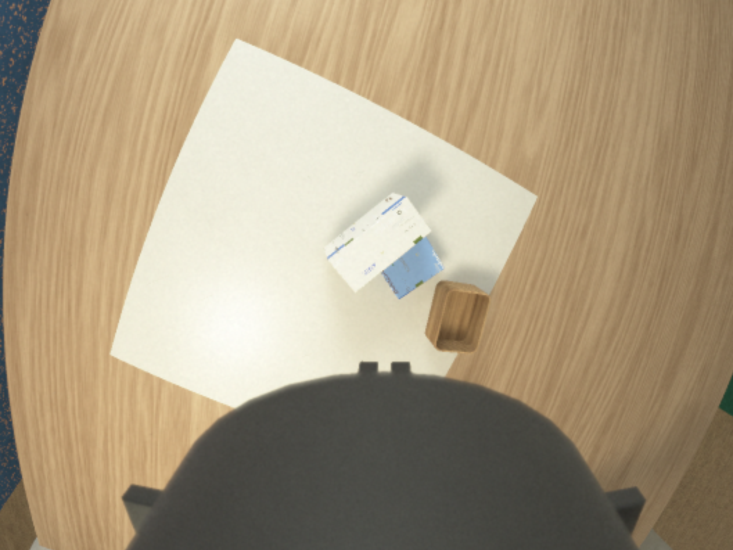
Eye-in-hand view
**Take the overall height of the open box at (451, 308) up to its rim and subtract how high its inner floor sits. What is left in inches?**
1.3

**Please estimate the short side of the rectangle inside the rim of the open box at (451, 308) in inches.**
1.9

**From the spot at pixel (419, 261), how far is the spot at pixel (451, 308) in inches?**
2.9

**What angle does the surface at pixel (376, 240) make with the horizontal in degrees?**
0

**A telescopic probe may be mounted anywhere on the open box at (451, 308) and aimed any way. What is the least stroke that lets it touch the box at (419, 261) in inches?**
0.6

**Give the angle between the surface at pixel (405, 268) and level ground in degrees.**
0

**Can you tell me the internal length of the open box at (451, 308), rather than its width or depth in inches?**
2.5

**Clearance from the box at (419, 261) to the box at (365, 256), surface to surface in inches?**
0.2

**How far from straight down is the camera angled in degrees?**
17

